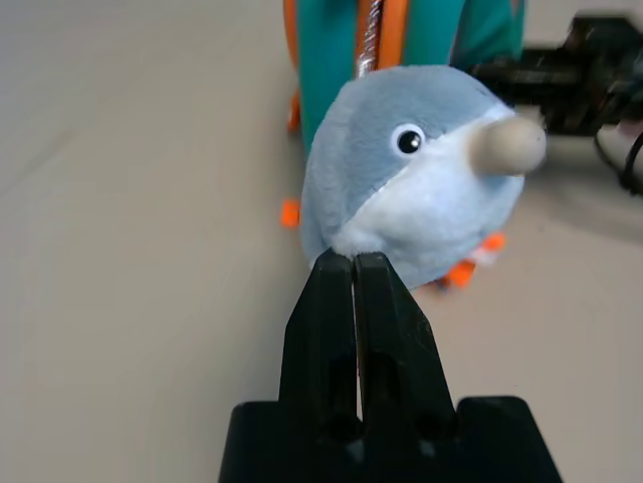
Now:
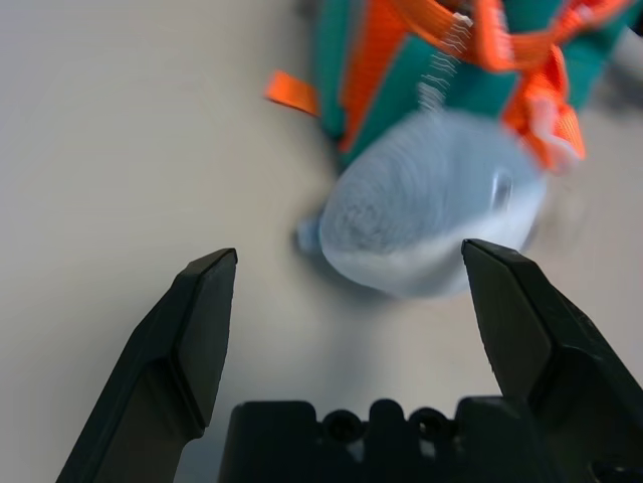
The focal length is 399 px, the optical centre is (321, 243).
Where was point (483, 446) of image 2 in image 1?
on the gripper
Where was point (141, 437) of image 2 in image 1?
on the gripper
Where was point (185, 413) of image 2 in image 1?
on the gripper
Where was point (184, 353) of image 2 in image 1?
on the gripper
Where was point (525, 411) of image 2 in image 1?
on the gripper
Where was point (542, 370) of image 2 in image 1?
on the gripper
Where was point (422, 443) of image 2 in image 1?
on the gripper
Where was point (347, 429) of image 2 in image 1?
on the gripper
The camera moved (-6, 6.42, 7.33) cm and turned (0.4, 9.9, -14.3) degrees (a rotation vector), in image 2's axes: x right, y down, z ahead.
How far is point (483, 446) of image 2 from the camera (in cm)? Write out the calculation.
In image 1: it moves with the camera, so can't triangulate
Depth by eye ≈ 5.7 cm
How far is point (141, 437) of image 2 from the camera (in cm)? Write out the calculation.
In image 1: it moves with the camera, so can't triangulate
Depth by eye ≈ 7.0 cm
